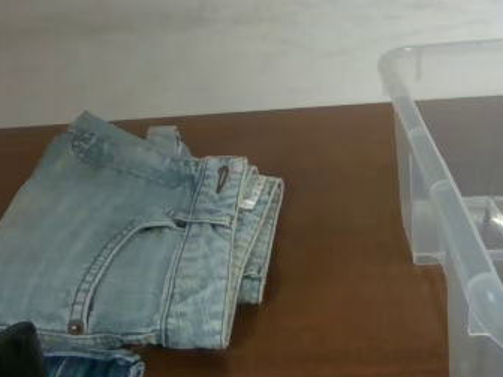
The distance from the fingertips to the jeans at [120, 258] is 26.3 centimeters.
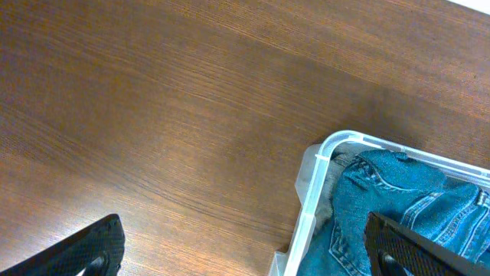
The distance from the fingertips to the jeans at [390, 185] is 19.9 centimeters.
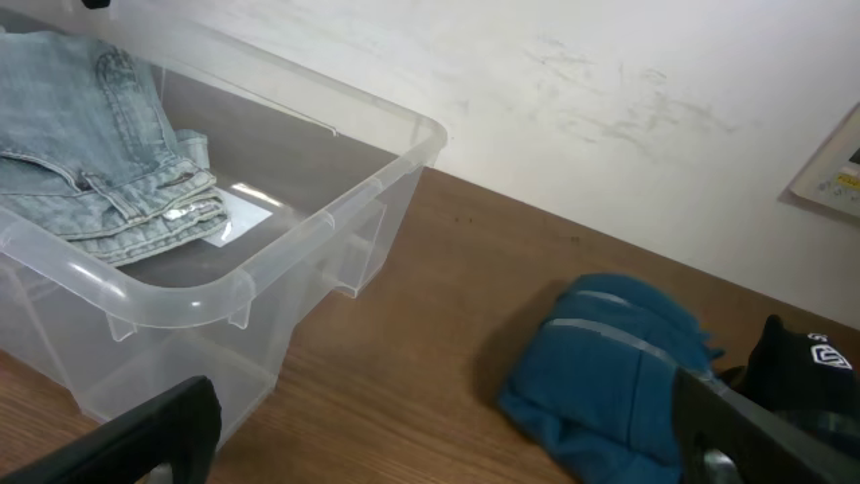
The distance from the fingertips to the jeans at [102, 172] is 35.5 centimeters.
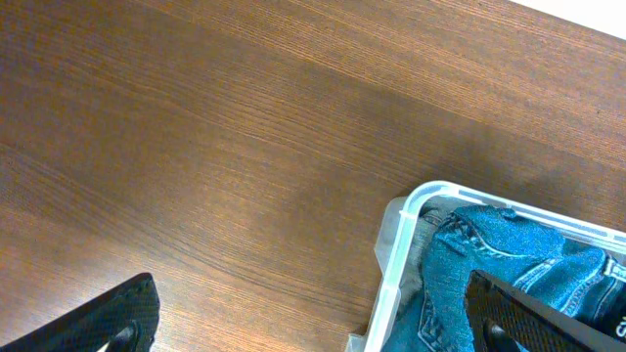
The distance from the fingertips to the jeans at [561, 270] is 27.8 centimeters.
